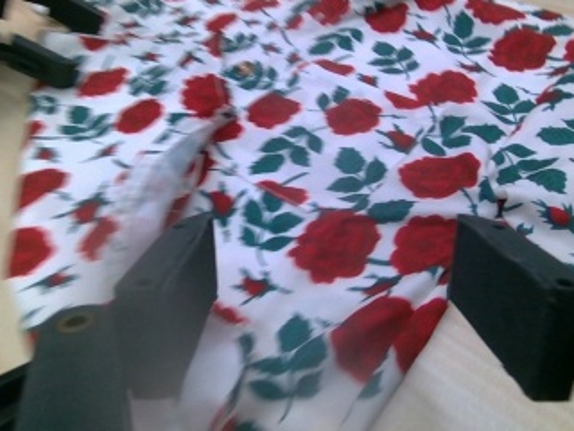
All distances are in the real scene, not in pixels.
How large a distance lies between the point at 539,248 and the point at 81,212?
0.593ft

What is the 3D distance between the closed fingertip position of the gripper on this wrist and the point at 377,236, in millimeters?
59

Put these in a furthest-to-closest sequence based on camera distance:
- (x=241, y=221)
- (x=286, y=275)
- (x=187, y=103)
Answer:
(x=187, y=103) → (x=241, y=221) → (x=286, y=275)

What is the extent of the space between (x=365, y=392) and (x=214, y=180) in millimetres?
122

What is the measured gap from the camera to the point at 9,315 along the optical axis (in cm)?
16.8

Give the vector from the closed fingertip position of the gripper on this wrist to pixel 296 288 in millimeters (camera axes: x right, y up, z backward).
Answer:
(-8, -23, -44)

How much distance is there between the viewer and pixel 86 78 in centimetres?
27.2

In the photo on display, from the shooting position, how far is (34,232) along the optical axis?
178mm

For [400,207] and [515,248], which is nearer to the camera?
[515,248]

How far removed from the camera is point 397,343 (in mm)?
134

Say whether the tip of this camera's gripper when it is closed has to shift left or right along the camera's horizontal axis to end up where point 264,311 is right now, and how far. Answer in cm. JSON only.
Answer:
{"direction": "left", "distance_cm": 2.1}

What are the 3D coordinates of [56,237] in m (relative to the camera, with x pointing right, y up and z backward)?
(-0.101, -0.010, -0.174)

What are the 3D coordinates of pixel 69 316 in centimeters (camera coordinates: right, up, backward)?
(-3.7, -1.7, -6.6)

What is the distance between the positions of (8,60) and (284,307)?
242mm

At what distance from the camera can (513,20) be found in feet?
0.785

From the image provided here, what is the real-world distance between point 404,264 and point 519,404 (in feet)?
0.194

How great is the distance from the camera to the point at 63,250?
169mm

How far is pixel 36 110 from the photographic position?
0.251m

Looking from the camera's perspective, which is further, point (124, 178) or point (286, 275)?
point (124, 178)

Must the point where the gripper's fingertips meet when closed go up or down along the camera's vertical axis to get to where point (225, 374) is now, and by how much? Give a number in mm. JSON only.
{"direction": "down", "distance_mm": 48}

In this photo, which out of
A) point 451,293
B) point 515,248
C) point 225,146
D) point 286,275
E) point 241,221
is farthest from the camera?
point 225,146

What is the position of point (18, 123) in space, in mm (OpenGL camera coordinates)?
(-172, 59, -254)

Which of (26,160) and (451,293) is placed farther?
(26,160)

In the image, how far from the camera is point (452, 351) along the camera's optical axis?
13.5 cm

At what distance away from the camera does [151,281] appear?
7.3 cm

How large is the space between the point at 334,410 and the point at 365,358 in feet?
0.064

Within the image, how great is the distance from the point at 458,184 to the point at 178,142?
13.5 cm
